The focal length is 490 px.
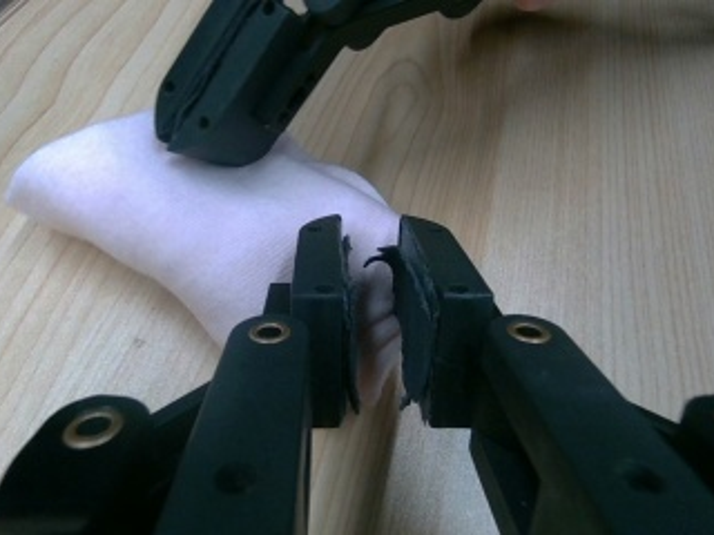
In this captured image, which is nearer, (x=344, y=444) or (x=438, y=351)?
(x=438, y=351)

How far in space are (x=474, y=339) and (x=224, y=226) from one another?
5.4cm

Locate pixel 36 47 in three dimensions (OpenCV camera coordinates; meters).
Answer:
(-0.117, -0.081, 0.171)

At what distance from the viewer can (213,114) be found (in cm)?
10.2

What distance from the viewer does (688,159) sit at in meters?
0.158

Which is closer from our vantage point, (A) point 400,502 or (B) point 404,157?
(A) point 400,502

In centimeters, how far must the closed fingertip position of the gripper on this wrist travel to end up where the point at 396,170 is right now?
4.9

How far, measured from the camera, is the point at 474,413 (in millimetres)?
78

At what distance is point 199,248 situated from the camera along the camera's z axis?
9.6 centimetres

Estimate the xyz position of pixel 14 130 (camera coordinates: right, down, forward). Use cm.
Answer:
(-11.0, -4.4, 14.9)

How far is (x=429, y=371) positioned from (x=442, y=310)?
0.035ft

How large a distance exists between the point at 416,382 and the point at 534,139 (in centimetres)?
10.9

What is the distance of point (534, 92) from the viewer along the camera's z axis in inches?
6.74

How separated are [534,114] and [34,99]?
168 mm

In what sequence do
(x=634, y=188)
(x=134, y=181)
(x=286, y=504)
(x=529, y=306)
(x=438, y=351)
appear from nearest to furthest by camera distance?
(x=286, y=504)
(x=438, y=351)
(x=134, y=181)
(x=529, y=306)
(x=634, y=188)

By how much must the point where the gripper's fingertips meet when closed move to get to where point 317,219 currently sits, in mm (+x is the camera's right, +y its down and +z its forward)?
(-13, -12, -15)

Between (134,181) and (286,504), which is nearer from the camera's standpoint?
(286,504)

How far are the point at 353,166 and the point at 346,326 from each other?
3.32 inches

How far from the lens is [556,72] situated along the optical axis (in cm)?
17.8

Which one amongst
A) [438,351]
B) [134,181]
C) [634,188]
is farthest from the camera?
[634,188]

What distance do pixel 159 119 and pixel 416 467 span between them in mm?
92

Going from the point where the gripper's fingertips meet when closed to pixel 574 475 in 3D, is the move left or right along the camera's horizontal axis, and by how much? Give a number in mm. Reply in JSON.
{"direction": "right", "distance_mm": 16}

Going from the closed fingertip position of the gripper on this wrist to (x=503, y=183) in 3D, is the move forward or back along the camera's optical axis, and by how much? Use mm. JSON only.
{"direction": "forward", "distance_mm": 36}

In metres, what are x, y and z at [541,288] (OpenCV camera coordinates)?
(0.048, 0.006, 0.129)

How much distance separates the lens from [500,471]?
0.068m

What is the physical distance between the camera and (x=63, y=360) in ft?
0.365

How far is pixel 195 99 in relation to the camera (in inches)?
4.13
